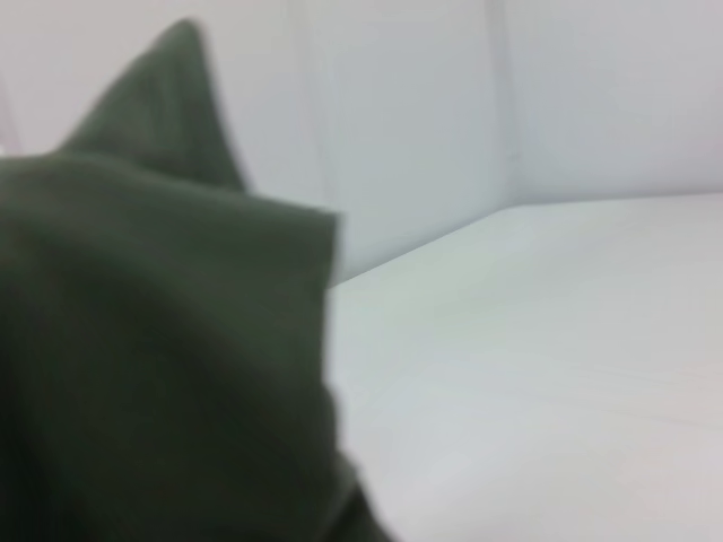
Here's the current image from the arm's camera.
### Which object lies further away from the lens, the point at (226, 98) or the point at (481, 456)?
the point at (226, 98)

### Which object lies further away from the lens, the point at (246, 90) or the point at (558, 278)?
the point at (246, 90)

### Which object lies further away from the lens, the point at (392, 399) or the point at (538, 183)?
the point at (538, 183)

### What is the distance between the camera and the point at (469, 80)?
114.5 centimeters

